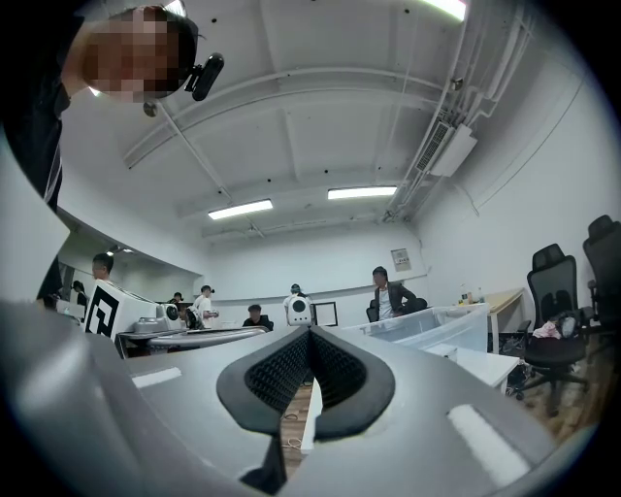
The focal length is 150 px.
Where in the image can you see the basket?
[437, 326]

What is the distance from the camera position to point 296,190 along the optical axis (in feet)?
8.310

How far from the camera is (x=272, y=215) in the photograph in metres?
3.366

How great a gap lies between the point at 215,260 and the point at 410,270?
5.030 meters

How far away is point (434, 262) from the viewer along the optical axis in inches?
108.20

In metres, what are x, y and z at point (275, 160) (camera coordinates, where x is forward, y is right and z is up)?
(2.192, -0.580, 1.518)

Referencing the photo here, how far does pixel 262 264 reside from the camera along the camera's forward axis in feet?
11.423

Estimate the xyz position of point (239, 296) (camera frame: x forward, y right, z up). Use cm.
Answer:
(328.7, -171.6, -110.2)

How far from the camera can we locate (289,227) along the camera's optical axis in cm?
356.1

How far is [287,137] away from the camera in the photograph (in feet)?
6.079

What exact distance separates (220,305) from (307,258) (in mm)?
2523

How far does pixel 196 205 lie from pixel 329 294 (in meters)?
3.557

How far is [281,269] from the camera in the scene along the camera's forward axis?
3405 millimetres

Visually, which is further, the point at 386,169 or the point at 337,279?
the point at 337,279

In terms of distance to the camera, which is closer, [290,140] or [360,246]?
[290,140]

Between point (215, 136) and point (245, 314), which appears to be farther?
point (245, 314)

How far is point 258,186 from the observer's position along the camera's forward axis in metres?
2.593

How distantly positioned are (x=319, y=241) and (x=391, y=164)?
7.480 feet
